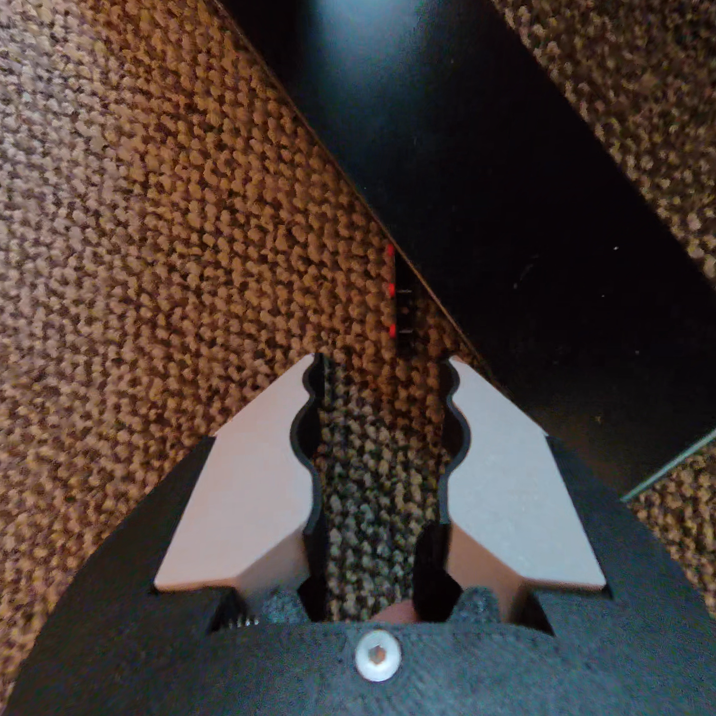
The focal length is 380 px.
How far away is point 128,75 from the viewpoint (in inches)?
6.66

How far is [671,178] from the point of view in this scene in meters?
0.137

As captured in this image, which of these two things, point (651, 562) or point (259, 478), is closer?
point (651, 562)

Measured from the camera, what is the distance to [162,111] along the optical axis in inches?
6.52

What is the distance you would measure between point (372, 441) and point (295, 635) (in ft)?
0.302

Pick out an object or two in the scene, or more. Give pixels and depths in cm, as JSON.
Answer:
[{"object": "black slab", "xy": [495, 193], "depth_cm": 13.6}]

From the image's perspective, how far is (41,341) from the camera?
15.8 cm

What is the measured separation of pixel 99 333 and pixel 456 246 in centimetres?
13.8

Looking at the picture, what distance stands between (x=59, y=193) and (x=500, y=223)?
17.0 cm

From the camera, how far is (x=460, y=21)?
147 mm

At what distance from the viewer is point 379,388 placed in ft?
0.466

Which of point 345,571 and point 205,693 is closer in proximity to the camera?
point 205,693

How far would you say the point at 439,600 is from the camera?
0.408 ft

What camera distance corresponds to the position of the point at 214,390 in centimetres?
14.8

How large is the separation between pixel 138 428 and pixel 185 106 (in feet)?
0.417

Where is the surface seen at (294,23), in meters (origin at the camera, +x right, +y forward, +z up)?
(-0.022, 0.154, 0.121)

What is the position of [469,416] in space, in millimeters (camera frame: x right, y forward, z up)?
(29, 97, -16)
